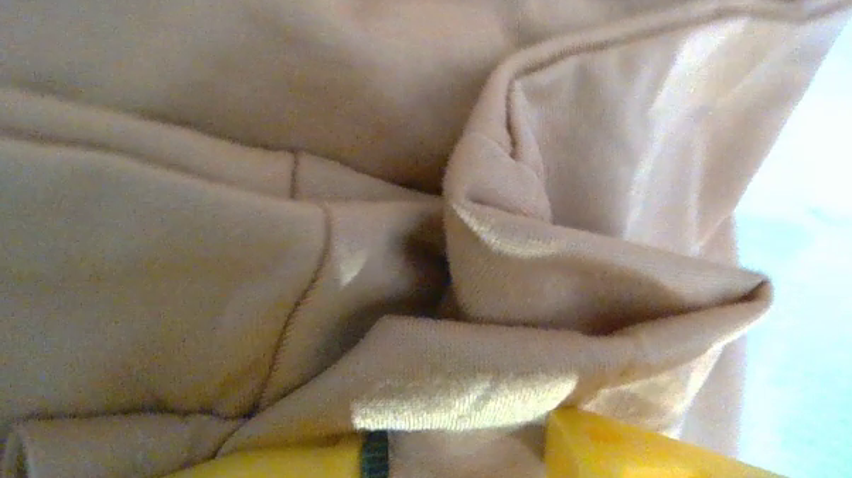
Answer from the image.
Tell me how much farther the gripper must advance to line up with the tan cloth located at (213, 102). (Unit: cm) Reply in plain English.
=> To be level with the tan cloth located at (213, 102), the gripper must still advance 0.5 cm.
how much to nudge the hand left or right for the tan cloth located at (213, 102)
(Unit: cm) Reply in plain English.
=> To line the gripper up with the tan cloth located at (213, 102), it needs to move 3.4 cm to the left.
